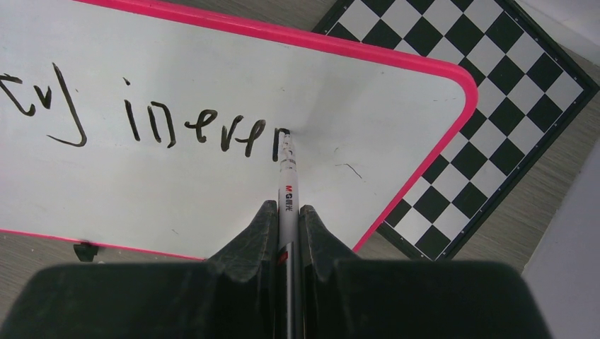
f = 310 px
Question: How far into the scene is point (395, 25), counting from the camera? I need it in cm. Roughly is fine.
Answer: roughly 36 cm

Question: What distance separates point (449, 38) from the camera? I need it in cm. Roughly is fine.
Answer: roughly 37 cm

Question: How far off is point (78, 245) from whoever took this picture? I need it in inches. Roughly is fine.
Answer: roughly 14 in

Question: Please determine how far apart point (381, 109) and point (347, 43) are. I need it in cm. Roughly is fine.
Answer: roughly 4 cm

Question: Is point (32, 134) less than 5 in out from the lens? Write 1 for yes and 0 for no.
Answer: 0

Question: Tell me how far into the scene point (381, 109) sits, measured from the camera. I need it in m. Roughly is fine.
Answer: roughly 0.17 m

